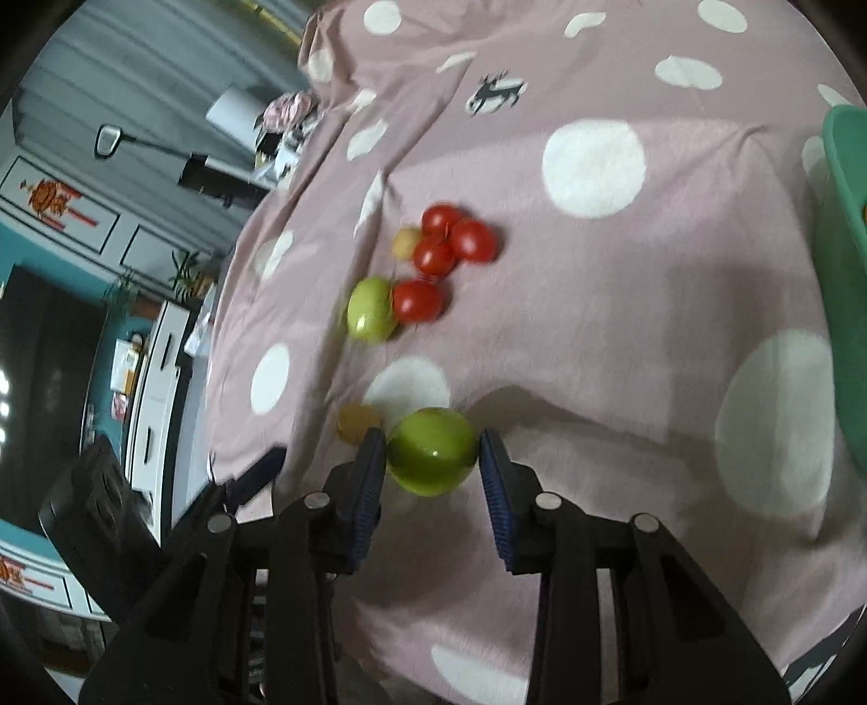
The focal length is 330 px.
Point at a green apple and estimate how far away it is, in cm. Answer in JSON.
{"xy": [432, 459], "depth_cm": 10.4}
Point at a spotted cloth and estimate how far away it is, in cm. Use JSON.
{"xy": [622, 337], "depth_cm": 13.6}
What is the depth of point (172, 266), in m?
1.666
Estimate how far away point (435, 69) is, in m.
0.351
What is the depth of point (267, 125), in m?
0.529
